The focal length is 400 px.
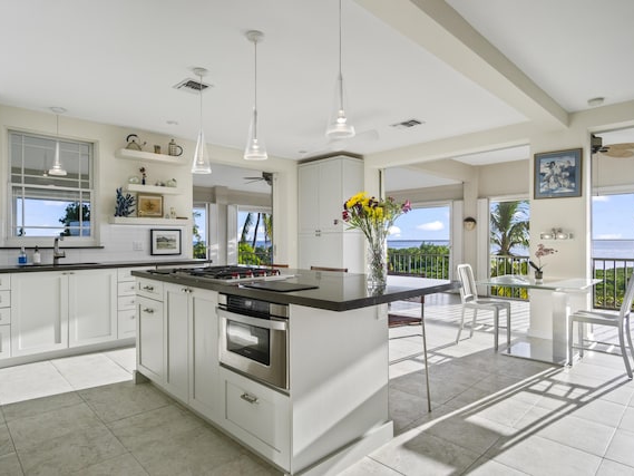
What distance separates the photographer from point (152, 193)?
5.05 meters

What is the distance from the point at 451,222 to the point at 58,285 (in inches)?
290

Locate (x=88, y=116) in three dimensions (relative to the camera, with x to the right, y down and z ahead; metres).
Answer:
(-2.56, -1.36, 4.43)

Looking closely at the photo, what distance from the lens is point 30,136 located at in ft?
14.2

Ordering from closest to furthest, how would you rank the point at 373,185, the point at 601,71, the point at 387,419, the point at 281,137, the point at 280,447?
1. the point at 280,447
2. the point at 387,419
3. the point at 601,71
4. the point at 281,137
5. the point at 373,185

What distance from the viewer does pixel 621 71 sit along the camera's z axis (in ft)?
11.2

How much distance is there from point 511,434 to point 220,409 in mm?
1718

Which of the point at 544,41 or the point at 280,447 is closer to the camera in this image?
the point at 280,447

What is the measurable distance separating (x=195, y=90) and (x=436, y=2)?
229 cm

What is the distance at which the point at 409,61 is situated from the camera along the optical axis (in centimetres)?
318

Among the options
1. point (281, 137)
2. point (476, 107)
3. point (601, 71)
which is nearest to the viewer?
point (601, 71)

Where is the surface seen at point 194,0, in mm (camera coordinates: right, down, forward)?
(-727, -1406, 2348)

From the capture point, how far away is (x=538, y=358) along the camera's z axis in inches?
150

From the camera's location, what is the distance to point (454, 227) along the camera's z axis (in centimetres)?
859

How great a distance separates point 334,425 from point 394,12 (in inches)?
87.2

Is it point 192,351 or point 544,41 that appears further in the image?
point 544,41

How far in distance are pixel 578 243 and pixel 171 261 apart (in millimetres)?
4758

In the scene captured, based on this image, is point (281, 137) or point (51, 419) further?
point (281, 137)

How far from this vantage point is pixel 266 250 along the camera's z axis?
10.7m

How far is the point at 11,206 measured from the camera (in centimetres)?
418

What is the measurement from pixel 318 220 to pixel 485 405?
4.20 m

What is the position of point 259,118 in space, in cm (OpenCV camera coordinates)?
(-68, -139, 463)

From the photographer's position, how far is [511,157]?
7.38m
